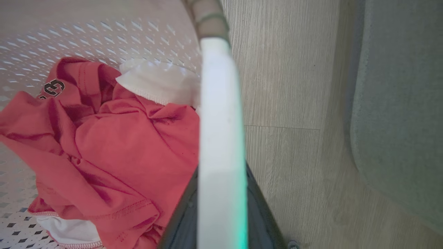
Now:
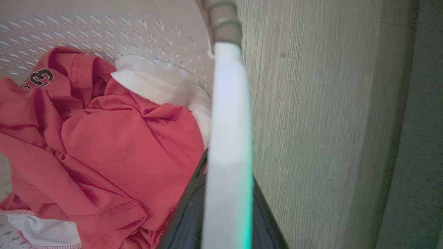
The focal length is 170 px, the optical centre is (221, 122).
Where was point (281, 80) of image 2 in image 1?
[272, 10]
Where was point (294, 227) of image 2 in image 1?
[282, 102]
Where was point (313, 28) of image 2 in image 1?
out of view
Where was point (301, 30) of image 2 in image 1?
out of view
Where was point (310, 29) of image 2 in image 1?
out of view
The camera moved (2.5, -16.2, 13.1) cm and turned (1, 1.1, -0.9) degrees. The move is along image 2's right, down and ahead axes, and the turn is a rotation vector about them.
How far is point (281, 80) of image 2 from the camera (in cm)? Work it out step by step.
In image 1: (272, 10)
Lens distortion: small
With the camera's turn undone = (272, 10) rotated by (-1, -1.1, 0.9) degrees = (270, 16)
Parallax in y = 16 - 80 = -64 px
Pixels from centre = 16 - 122 = -106 px
Depth = (focal length · move down - pixels from centre · move ahead) / parallax = (170 · (-16.2) - (-106) · 13.1) / (-64) = (-2754 - (-1388.6)) / (-64) = -1365.4 / (-64) = 21.3 cm
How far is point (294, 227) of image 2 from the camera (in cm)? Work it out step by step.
In image 1: (282, 102)
Lens distortion: small
With the camera's turn undone = (282, 102) rotated by (-1, -1.1, 0.9) degrees = (279, 106)
Parallax in y = 106 - 227 = -121 px
Pixels from centre = 106 - 122 = -16 px
Depth = (focal length · move down - pixels from centre · move ahead) / parallax = (170 · (-16.2) - (-16) · 13.1) / (-121) = (-2754 - (-209.6)) / (-121) = -2544.4 / (-121) = 21.0 cm
